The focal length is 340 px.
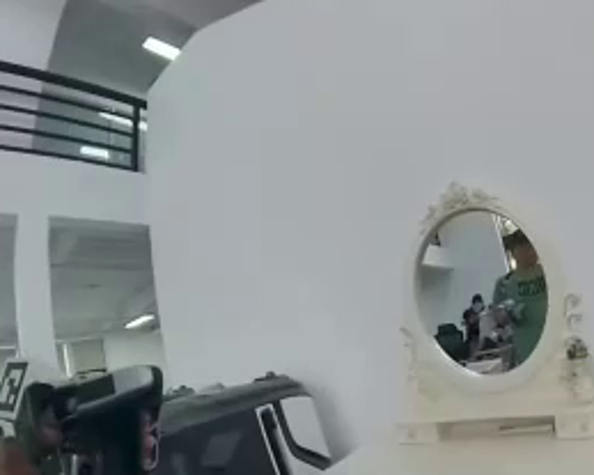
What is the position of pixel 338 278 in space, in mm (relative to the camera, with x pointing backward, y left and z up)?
(-1454, -171, -172)

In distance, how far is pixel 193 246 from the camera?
7.663ft

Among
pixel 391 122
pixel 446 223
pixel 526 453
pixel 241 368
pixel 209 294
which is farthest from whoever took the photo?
pixel 209 294

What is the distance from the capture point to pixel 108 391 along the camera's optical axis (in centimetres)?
28.6

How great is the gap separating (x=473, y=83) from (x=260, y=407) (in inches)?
53.91

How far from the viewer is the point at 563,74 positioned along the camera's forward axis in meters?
0.919

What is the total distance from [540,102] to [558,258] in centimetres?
53.1

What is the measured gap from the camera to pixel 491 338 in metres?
1.003

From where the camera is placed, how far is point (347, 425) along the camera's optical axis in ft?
4.409

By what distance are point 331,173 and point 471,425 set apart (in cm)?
117.0

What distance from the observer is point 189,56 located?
284.2 centimetres

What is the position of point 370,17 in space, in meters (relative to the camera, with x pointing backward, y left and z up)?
(-1.551, -0.301, 1.060)

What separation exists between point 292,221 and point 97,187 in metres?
1.920

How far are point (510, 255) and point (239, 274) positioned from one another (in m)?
1.393

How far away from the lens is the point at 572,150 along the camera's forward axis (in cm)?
87.2

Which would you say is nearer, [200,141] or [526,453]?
[526,453]

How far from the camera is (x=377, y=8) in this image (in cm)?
153.3

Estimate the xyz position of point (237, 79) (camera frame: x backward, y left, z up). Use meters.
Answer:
(-2.240, 0.398, 1.011)

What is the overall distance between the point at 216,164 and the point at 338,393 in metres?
1.571

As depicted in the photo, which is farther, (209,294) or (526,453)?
(209,294)

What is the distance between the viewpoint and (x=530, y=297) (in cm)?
93.2

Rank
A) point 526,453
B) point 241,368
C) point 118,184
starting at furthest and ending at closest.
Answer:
point 118,184
point 241,368
point 526,453

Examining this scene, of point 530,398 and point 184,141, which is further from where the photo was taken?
point 184,141
